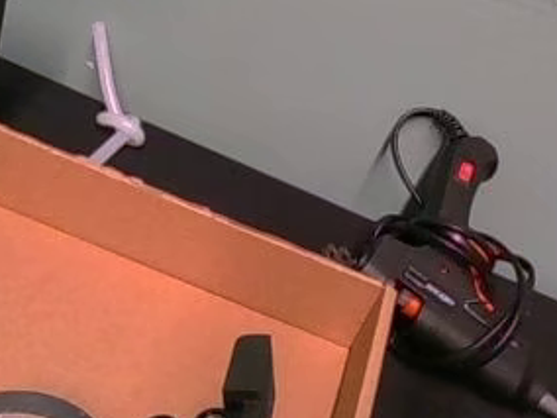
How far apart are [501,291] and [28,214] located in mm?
230

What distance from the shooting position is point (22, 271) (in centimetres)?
33.6

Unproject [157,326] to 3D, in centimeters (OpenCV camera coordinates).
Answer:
(-4.8, 4.7, 33.1)

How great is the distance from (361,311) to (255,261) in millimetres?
50

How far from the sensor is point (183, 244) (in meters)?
0.344

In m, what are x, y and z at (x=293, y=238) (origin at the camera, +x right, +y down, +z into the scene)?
(0.008, 0.014, 0.397)

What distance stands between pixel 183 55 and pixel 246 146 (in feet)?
0.198

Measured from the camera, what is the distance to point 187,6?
16.17 inches

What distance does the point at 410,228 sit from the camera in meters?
0.351

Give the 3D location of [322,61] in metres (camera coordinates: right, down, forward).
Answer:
(0.023, -0.077, 0.401)

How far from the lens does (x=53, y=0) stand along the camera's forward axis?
0.436 m

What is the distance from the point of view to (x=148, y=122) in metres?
0.454

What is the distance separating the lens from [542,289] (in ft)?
1.406

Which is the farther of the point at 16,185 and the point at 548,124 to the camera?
the point at 548,124

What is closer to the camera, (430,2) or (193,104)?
(430,2)

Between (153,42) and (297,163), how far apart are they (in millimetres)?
102

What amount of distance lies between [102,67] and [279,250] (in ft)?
0.552

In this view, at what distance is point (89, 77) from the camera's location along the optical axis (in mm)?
451

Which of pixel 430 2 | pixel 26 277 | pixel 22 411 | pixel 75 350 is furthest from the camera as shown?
pixel 430 2

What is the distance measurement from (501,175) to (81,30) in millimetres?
243

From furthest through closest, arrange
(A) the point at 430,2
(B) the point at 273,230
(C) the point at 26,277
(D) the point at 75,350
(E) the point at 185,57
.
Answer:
(E) the point at 185,57 → (B) the point at 273,230 → (A) the point at 430,2 → (C) the point at 26,277 → (D) the point at 75,350

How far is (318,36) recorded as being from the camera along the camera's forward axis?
1.294 feet

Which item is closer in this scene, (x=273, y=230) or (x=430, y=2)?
(x=430, y=2)
